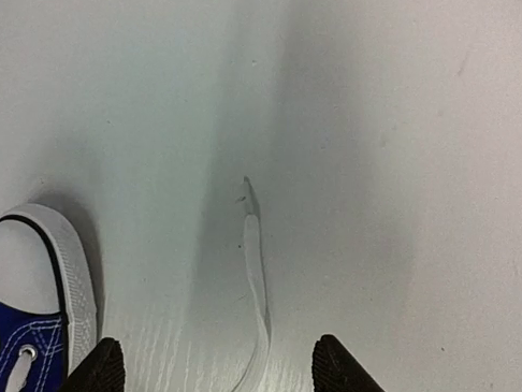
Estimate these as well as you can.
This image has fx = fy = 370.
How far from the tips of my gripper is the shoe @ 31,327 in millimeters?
119 millimetres

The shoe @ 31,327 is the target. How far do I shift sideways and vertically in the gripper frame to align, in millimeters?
left: 96 millimetres, then down: 54 millimetres

